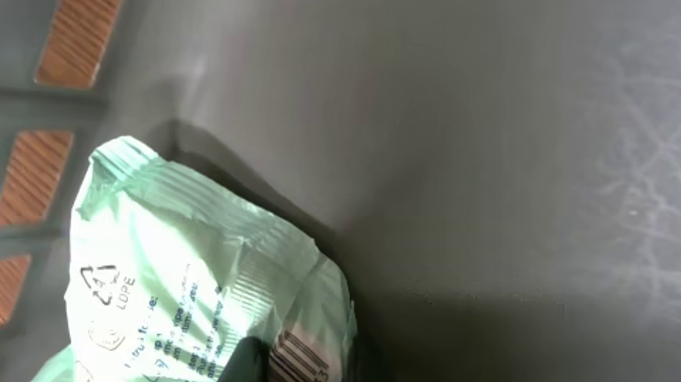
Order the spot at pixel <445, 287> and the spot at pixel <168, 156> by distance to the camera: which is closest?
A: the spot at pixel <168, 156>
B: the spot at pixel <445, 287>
B

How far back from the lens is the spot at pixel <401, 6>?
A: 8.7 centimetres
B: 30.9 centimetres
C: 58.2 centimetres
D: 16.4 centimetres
A

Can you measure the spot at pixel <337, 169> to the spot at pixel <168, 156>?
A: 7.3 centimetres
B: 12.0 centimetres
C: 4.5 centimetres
C

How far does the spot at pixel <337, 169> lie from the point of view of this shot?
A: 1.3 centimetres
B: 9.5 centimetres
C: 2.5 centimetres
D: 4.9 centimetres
B

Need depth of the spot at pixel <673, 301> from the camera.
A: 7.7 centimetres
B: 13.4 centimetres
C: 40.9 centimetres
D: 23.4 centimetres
A

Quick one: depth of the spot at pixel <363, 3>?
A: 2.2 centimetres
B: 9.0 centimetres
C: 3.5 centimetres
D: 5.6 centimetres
B

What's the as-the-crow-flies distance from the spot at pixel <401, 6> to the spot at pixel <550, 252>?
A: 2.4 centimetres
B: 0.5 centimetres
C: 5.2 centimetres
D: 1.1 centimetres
C

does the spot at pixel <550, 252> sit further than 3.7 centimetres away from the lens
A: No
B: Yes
B

